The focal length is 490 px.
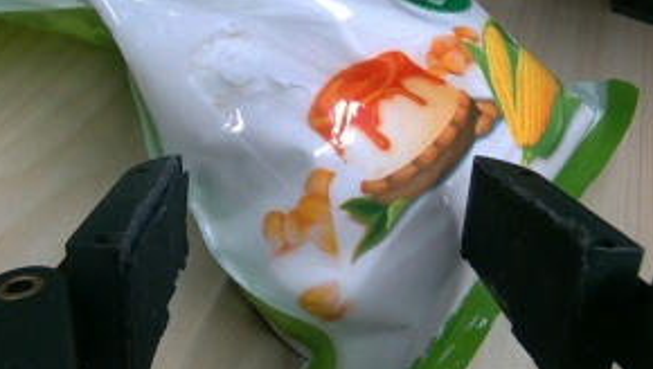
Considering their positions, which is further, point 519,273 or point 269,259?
point 269,259

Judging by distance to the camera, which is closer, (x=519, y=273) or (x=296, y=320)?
(x=519, y=273)

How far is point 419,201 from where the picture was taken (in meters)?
0.107

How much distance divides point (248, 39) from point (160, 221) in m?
0.050

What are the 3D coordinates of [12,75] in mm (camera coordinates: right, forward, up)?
(-102, 149, 35)

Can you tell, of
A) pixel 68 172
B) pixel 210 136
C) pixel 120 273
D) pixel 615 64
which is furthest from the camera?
pixel 615 64

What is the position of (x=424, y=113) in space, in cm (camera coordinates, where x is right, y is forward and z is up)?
(2.2, 11.3, 1.6)

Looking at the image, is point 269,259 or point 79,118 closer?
point 269,259

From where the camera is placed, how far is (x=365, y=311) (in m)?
0.106

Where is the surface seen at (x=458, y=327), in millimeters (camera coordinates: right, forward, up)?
(30, 118, -33)

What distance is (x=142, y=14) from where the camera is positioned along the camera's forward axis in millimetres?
101

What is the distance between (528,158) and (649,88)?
0.370ft

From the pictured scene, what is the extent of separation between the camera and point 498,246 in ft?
0.286

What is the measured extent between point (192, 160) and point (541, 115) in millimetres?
90

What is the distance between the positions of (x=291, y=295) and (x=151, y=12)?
6.9 cm

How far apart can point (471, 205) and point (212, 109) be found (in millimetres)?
58

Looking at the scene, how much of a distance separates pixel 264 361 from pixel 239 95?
6.6 cm

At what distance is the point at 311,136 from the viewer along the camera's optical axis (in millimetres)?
103

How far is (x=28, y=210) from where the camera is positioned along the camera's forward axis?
12.9cm

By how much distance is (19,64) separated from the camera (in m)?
0.151

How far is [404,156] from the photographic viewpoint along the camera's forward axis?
4.24 inches

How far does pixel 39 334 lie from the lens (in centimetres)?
5.4

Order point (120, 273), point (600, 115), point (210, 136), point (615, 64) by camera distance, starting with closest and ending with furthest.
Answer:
point (120, 273), point (210, 136), point (600, 115), point (615, 64)
